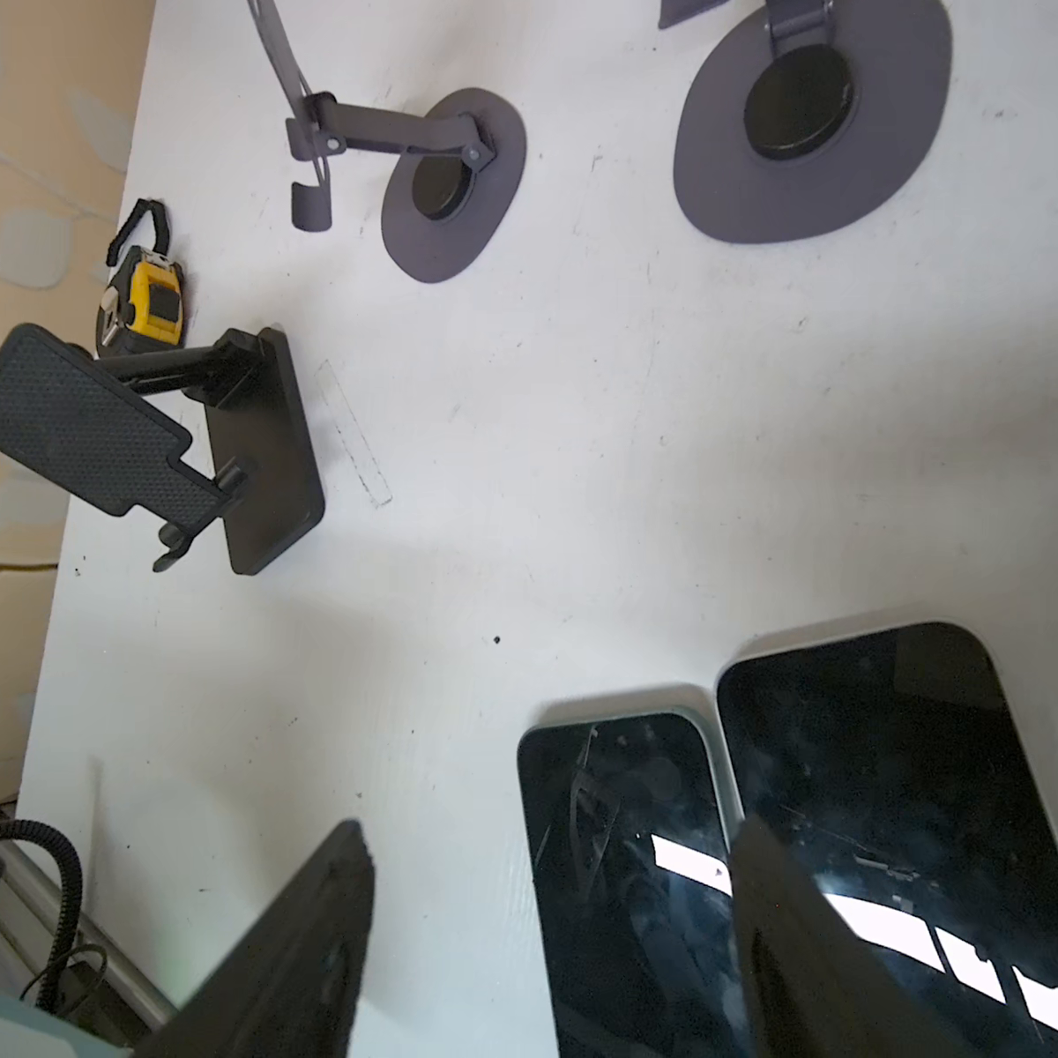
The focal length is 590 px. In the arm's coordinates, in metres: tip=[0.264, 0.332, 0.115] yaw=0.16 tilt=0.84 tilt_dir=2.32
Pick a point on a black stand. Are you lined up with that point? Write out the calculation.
Black stand: pixel (56, 406)
Where the gripper would land if lowered straight down: (716, 754)
Gap right in the image ≈ -0.235 m
Gap up in the image ≈ 0.119 m
Image right, in the arm's axes = (cos(yaw), sin(yaw)) = (cos(0.16), sin(0.16)) = (0.987, 0.159)
Image up, in the arm's axes = (-sin(yaw), cos(yaw)) = (-0.159, 0.987)
Move = gap right * image right + gap up * image up = -0.235 * (0.987, 0.159) + 0.119 * (-0.159, 0.987) = (-0.251, 0.080) m
New position = tip + move = (0.264, 0.332) + (-0.251, 0.080) = (0.013, 0.412) m
Distance to move = sqrt((-0.251)^2 + 0.080^2) = 0.263 m
Lined up (within 0.02 m)? 0.263 >= 0.02, so no
